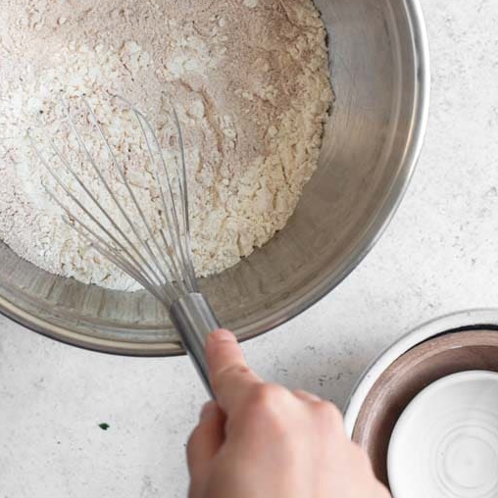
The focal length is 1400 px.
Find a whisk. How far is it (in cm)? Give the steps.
Location: (135, 221)
Opposite edges: (63, 97), (211, 393)
Size in the image = sqrt((211 - 63)^2 + (393 - 97)^2) = 331 px
True size ≈ 17.6 cm
Depth = focal length * true size / size in the image = 1400 * 17.6 / 331 = 74.4 cm
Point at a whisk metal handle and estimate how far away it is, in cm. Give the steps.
Location: (195, 328)
Opposite edges: (188, 294), (211, 397)
Size in the image = sqrt((211 - 188)^2 + (397 - 294)^2) = 106 px
True size ≈ 4.6 cm
Depth = focal length * true size / size in the image = 1400 * 4.6 / 106 = 60.8 cm
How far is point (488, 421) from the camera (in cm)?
74.9
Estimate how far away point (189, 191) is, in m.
0.747
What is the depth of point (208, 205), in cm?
74.6
